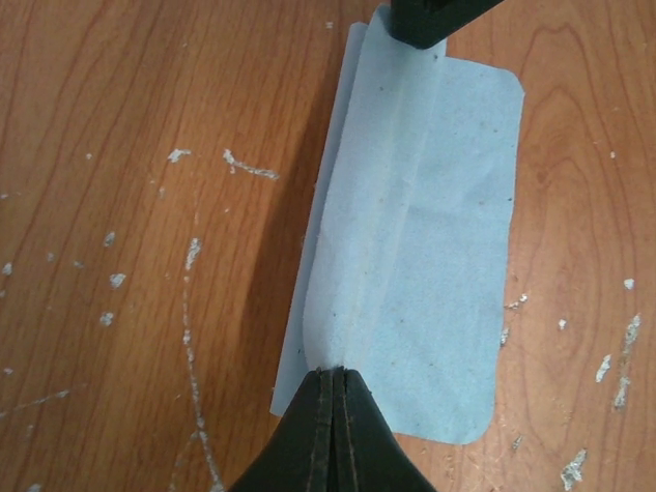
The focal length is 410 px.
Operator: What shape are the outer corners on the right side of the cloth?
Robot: Rounded
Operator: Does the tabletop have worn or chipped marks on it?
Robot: Yes, there are pale chips and scratches across the tabletop.
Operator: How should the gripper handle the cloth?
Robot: Pinch it gently and lift it slowly so the layers don't bunch up or slip.
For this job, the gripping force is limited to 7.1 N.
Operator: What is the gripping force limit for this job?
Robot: The gripping force limit is 7.1 N.
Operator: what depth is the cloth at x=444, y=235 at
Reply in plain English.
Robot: The cloth at x=444, y=235 sits 14 cm from the camera.
